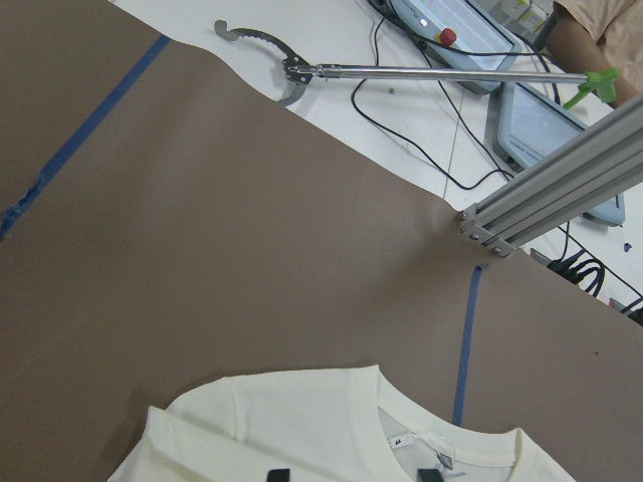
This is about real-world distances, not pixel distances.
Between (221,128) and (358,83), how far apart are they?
35.4cm

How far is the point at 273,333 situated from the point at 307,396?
0.055 metres

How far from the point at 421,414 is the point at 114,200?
0.310 m

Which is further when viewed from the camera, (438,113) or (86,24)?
(438,113)

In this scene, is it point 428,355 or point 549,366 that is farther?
point 549,366

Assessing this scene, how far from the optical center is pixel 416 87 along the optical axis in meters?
0.794

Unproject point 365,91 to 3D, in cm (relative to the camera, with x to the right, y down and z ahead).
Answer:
(6.7, -23.7, 72.8)

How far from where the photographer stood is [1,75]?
1.202ft

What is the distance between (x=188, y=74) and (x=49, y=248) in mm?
215

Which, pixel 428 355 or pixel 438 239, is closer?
pixel 428 355

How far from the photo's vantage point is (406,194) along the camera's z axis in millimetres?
513

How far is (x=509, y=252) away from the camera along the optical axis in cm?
52.4

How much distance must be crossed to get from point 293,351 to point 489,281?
25.3 cm

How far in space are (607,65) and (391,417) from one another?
1.036 metres

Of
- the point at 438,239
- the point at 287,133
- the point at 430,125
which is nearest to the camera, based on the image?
the point at 287,133

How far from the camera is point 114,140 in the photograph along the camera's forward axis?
38.7 centimetres

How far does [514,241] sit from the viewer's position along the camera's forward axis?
0.512 metres

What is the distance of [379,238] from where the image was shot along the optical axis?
1.541 ft

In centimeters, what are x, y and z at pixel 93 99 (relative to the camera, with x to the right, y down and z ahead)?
(-19.2, -12.2, 39.4)

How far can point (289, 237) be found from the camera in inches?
16.67

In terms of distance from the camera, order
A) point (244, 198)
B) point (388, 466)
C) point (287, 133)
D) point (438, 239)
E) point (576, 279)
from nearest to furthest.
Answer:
point (388, 466) < point (244, 198) < point (287, 133) < point (438, 239) < point (576, 279)

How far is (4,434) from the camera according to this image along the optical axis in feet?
0.901

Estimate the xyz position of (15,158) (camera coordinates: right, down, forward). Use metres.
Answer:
(-0.227, -0.063, 0.345)
